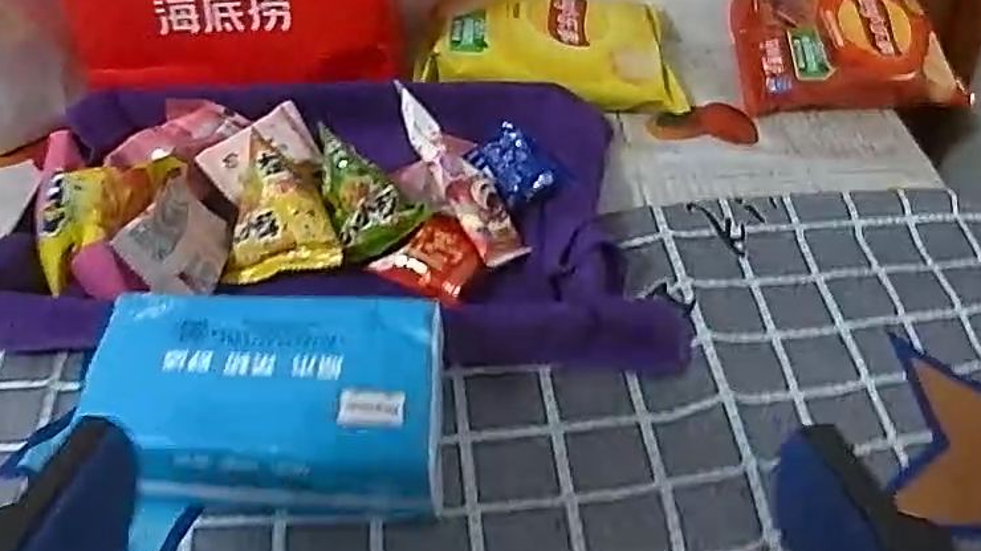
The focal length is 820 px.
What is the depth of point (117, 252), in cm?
40.2
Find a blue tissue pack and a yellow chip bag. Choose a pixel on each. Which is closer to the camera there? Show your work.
Blue tissue pack: pixel (305, 408), depth: about 31.3 cm
Yellow chip bag: pixel (599, 49), depth: about 56.4 cm
Comparison: 31.3 < 56.4
Closer to the camera: blue tissue pack
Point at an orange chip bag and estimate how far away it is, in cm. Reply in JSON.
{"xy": [806, 43], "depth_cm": 56.6}
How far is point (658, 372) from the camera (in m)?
0.391
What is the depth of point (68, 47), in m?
0.559
